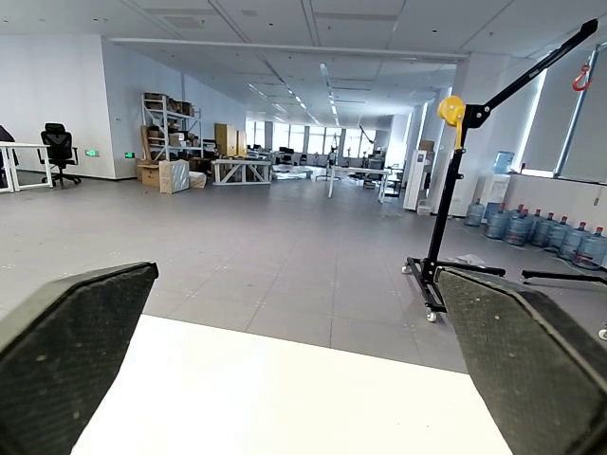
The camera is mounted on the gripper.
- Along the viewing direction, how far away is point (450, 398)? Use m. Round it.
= 0.37
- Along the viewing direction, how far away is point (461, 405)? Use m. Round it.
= 0.36
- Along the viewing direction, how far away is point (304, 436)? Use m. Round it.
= 0.30
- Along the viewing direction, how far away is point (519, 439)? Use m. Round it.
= 0.06
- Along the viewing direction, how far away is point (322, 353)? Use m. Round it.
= 0.43
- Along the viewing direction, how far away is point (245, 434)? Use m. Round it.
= 0.30
